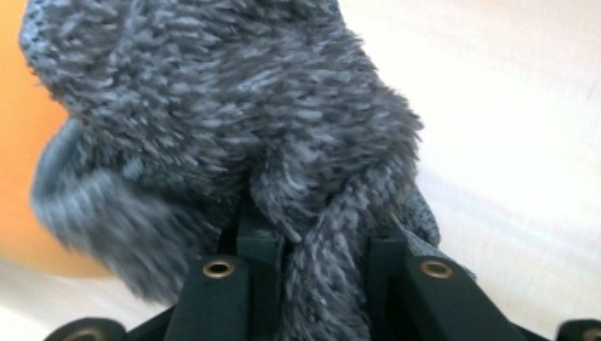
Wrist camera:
Distance (the spot at pixel <336, 280>, the spot at pixel <521, 277>) (cm) = 11.5
Distance (the spot at pixel <47, 327>, the spot at pixel <278, 126>) (cm) = 14.7
Distance (the spot at pixel <209, 94>, the spot at pixel <450, 145>) (cm) = 13.4
depth at the spot at pixel <450, 145> (cm) = 17.5
depth at the spot at pixel <388, 338> (cm) = 7.8
